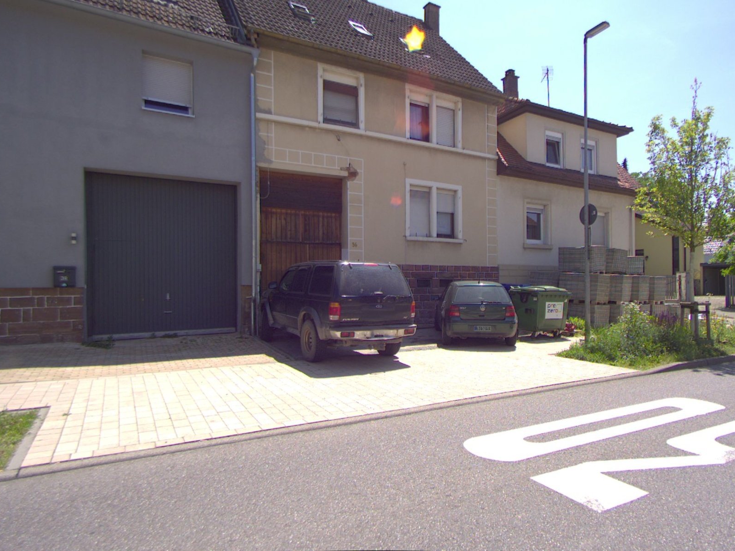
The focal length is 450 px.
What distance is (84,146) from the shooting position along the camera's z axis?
31.7 feet

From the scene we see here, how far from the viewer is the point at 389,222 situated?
528 inches

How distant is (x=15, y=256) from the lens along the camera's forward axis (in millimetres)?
9089

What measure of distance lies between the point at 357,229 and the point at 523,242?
6.68 meters

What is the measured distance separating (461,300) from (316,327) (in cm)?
369

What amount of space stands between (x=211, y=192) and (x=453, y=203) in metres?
7.49

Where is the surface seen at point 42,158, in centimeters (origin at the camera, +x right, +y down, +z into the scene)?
(-654, -227, 929)

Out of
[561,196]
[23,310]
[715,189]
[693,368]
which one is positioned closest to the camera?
[693,368]

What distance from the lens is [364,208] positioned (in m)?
13.0

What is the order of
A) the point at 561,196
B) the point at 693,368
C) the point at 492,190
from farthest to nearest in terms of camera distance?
the point at 561,196 > the point at 492,190 > the point at 693,368

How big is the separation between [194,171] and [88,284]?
3.33 meters

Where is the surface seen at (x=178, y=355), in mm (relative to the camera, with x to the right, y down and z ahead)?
(-3404, 1382, 8264)

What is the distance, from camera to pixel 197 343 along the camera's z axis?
31.4 ft

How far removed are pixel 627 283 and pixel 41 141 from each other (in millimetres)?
15850

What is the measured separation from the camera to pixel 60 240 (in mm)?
9442

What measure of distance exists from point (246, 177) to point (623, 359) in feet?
29.9

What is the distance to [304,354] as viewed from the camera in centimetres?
799

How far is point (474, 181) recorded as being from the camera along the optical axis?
15.0m

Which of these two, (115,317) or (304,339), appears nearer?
(304,339)

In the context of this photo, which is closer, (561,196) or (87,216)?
(87,216)

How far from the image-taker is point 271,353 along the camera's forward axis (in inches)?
334

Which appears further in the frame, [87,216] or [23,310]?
[87,216]

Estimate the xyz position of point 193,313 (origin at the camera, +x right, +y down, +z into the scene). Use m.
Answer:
(-4.24, 0.90, 11.17)
